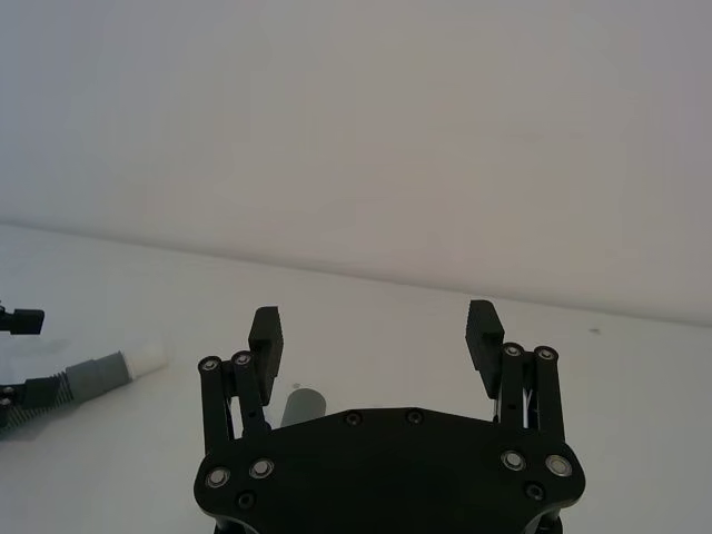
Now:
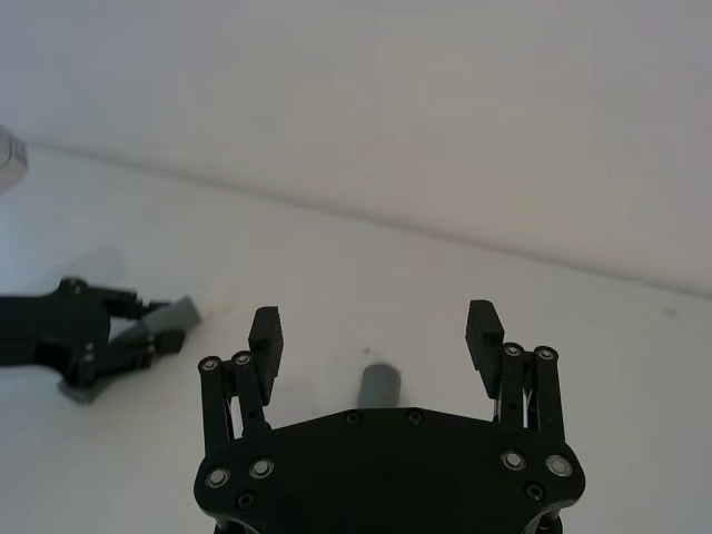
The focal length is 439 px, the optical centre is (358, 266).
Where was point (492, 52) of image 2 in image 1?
[394, 107]
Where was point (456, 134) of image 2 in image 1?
[374, 181]
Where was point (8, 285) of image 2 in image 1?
out of view
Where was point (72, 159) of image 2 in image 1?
[10, 229]
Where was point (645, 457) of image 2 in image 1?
hidden
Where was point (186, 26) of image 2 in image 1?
[124, 98]
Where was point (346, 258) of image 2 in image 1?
[280, 304]
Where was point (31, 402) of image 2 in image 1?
out of view
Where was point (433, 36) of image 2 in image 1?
[342, 96]
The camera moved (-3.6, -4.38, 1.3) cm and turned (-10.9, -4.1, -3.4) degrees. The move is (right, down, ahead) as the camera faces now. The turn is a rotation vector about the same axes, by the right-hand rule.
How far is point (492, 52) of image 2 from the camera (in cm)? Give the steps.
In image 1: (394, 107)
Lens distortion: small
Without the rotation = (394, 107) rotated by (10.9, 4.1, 3.4) degrees = (444, 6)
Disparity in x = 444 − 492 = -48 px
Pixels from centre = 444 − 358 = 86 px
Depth = (focal length × move right − pixels from centre × move ahead) ÷ disparity = (439 × (-3.6) − 86 × 1.3) ÷ (-48) = (-1580.4 − 111.8) ÷ (-48) = -1692.2 ÷ (-48) = 35.3 cm
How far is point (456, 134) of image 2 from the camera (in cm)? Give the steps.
In image 1: (374, 181)
Lens distortion: small
Without the rotation = (374, 181) rotated by (10.9, 4.1, 3.4) degrees = (415, 91)
Disparity in y = 91 − 134 = -43 px
Pixels from centre = 91 − 266 = -175 px
Depth = (focal length × move down − pixels from centre × move ahead) ÷ disparity = (439 × (-4.38) − (-175) × 1.3) ÷ (-43) = (-1922.82 − (-227.5)) ÷ (-43) = -1695.32 ÷ (-43) = 39.4 cm
